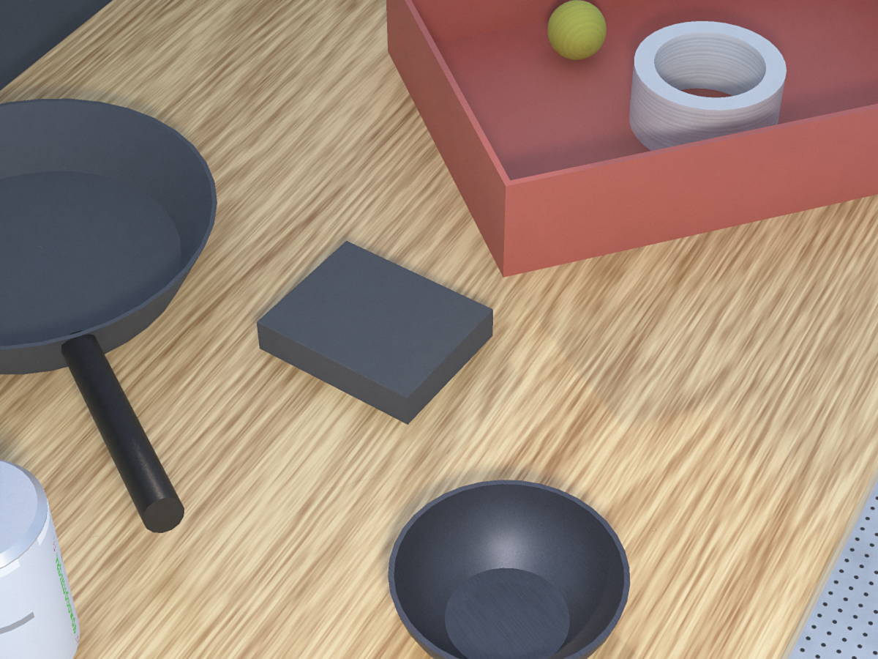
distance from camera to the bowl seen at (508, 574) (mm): 910
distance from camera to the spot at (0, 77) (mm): 1324
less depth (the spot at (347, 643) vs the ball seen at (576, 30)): spot at (347, 643)
